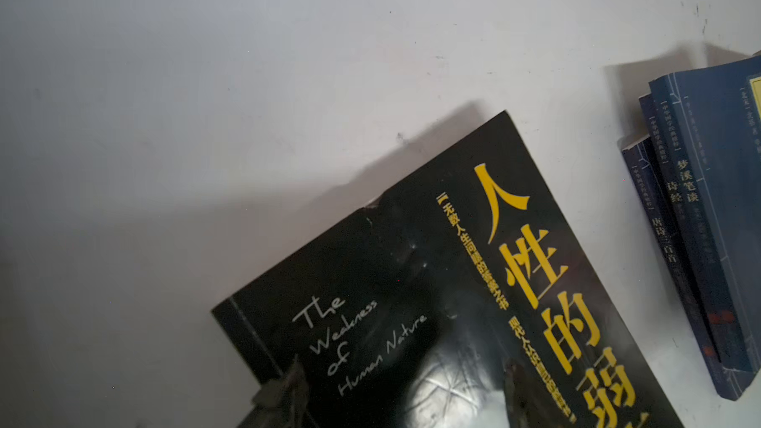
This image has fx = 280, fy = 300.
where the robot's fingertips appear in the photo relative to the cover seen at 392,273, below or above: below
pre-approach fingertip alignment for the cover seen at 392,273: 0.3 centimeters to the left and 1.9 centimeters up
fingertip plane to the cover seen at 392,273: 2.8 centimeters
